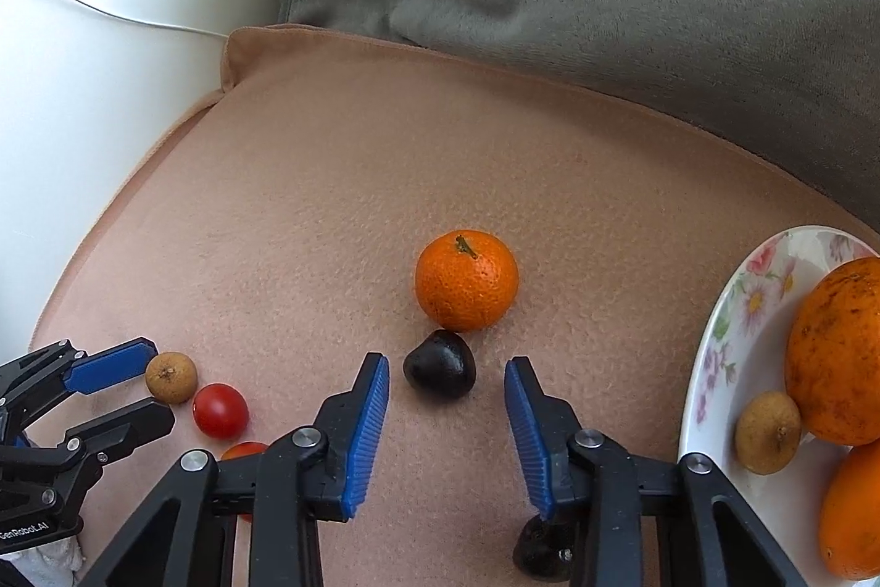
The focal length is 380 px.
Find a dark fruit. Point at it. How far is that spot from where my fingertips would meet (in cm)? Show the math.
Where the fingertips would meet: at (446, 374), depth: about 12.9 cm
Dark fruit: at (441, 368), depth: about 12.3 cm
Ahead = object depth - fingertip depth = 12.3 - 12.9 = -0.6 cm
Right of the fingertips: about -0.2 cm
Down from the fingertips: about -0.4 cm
Distance = sqrt(ahead^2 + right^2 + down^2) = sqrt((-0.6)^2 + (-0.2)^2 + (-0.4)^2) = 0.7 cm
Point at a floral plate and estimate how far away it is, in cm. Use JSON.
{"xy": [743, 343], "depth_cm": 9.8}
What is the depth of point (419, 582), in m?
0.098
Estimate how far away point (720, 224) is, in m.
0.139
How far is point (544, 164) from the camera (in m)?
0.173
